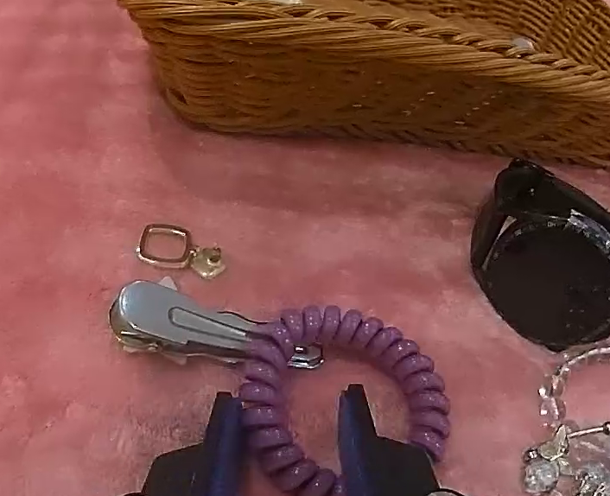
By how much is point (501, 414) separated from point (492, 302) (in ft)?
0.132

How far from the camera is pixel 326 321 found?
0.136 m

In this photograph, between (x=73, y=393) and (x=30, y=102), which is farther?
(x=30, y=102)

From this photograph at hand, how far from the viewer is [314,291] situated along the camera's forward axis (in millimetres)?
149

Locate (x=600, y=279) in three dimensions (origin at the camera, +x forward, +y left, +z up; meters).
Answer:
(0.142, -0.089, -0.008)

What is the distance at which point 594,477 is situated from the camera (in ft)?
0.402

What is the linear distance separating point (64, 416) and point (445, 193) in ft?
0.496

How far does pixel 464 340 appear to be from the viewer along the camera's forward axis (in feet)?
0.492

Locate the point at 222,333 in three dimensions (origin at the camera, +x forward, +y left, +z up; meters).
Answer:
(0.127, 0.020, -0.021)

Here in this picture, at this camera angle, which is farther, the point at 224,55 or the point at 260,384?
the point at 224,55

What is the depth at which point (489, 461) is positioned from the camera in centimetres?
12.4

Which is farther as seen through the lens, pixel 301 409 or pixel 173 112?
pixel 173 112

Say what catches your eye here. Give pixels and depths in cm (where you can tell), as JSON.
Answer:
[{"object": "wicker basket", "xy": [379, 69], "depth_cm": 16.1}, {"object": "silver clip", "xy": [181, 324], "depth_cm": 12.3}, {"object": "purple spiral bracelet", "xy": [427, 401]}, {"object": "small gold ring charm", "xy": [175, 249]}]

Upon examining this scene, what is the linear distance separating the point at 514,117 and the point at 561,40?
0.522ft

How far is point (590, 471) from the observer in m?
0.125

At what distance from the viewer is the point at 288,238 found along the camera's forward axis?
0.161m

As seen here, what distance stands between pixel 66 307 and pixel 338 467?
7.8 centimetres

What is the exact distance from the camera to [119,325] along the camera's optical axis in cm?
12.0
